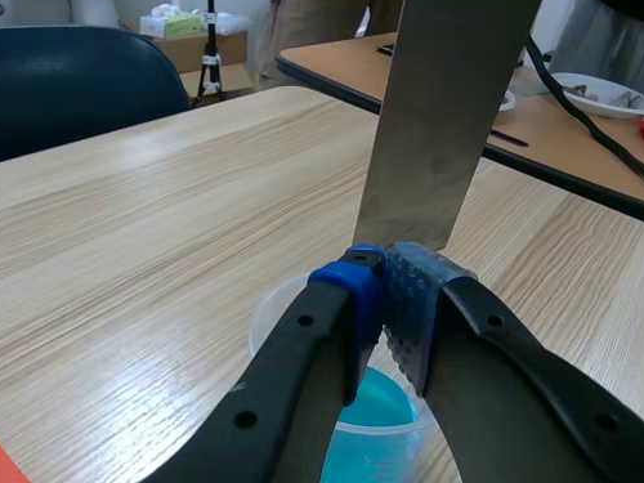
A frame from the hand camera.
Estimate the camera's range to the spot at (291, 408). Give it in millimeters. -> 72 mm
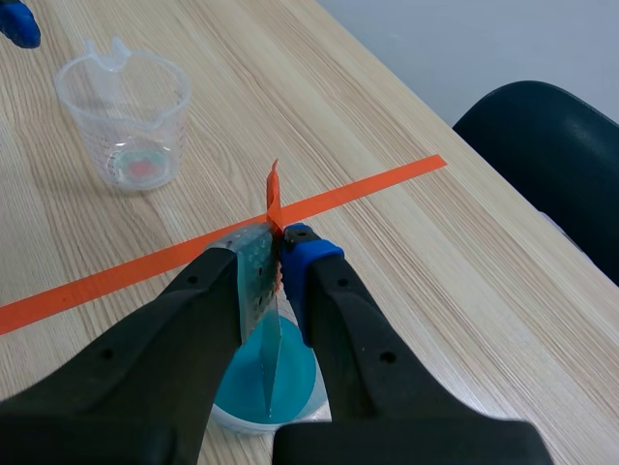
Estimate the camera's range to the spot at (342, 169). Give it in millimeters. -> 418 mm
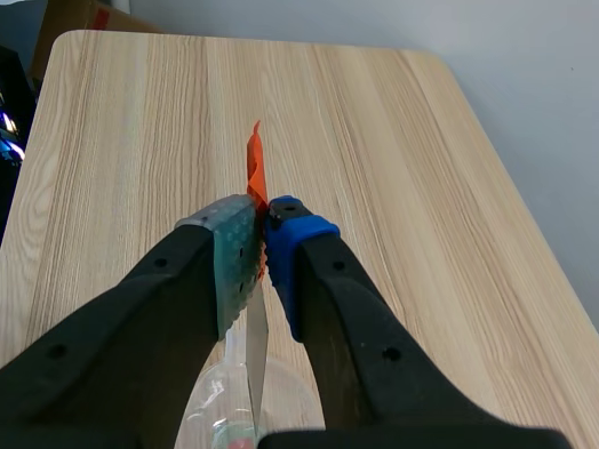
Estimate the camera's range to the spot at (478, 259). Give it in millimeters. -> 511 mm
